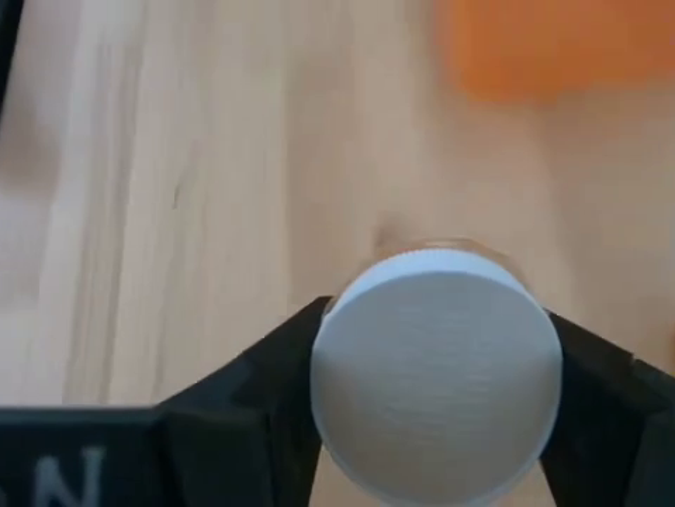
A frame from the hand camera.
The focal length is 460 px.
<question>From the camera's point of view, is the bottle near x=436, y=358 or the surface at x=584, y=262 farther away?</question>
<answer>surface at x=584, y=262</answer>
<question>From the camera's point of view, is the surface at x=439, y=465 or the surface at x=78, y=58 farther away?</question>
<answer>surface at x=78, y=58</answer>
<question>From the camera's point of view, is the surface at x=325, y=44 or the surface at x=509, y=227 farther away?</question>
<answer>surface at x=325, y=44</answer>
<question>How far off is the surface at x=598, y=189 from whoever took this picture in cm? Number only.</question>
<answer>21.5</answer>
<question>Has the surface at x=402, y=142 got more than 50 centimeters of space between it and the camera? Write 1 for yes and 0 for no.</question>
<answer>0</answer>
